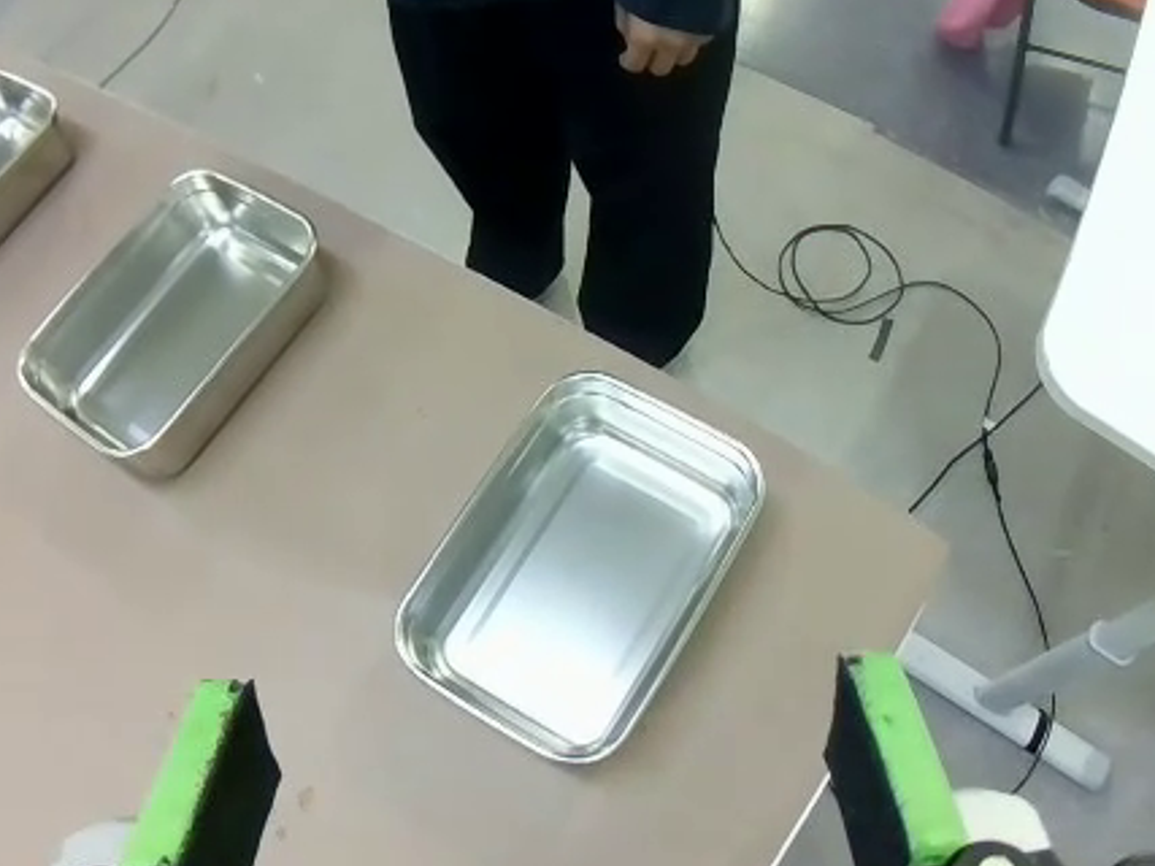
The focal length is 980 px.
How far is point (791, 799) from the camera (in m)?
0.474
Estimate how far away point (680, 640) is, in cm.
45.9
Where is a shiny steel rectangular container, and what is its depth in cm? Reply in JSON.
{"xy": [569, 583], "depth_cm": 52.5}
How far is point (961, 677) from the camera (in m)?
1.328
